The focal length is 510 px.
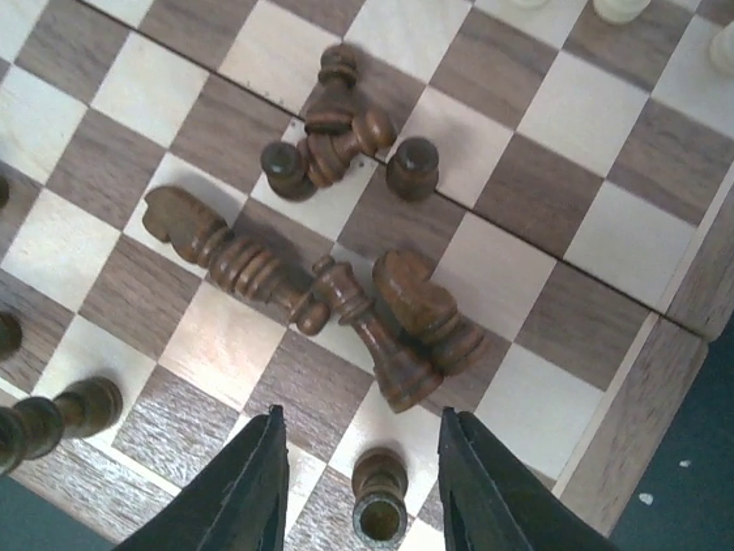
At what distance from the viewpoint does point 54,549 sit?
7.00 inches

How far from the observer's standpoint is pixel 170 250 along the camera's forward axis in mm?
158

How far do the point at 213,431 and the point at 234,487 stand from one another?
10.0 centimetres

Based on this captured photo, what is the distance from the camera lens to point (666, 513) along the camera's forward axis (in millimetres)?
177

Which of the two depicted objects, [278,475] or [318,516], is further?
[318,516]

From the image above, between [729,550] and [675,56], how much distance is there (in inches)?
6.39

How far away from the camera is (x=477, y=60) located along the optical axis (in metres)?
0.158

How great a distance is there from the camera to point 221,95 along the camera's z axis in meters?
0.159

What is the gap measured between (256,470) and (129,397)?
0.105m

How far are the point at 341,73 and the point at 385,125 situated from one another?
2.5 cm

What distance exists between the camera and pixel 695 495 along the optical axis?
177 millimetres

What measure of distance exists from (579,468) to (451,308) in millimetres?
63

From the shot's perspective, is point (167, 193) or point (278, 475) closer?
point (278, 475)

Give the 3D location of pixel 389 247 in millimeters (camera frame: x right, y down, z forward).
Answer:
(7, -9, 156)

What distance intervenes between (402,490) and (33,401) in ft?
0.335

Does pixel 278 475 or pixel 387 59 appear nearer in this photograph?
pixel 278 475

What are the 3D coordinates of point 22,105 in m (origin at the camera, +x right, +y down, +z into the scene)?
(-0.113, -0.056, 0.160)

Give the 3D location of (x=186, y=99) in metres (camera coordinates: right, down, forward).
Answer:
(-0.058, -0.056, 0.159)

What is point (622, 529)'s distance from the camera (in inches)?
6.97

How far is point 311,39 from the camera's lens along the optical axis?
0.522 feet

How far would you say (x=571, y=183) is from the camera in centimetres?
15.6
